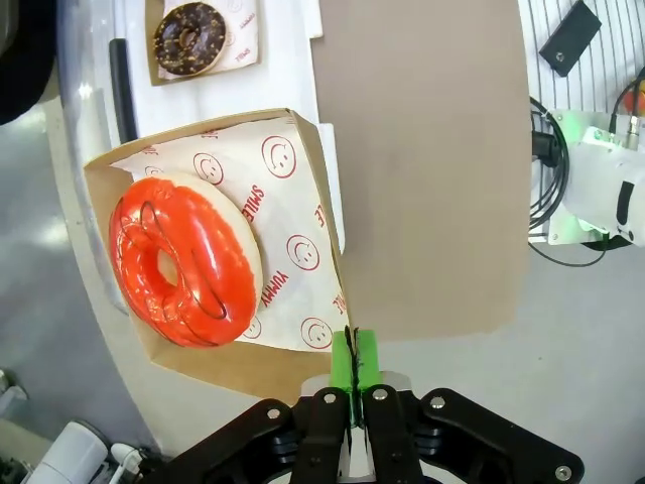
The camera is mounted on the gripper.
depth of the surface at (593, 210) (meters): 0.45
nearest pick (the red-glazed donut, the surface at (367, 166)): red-glazed donut
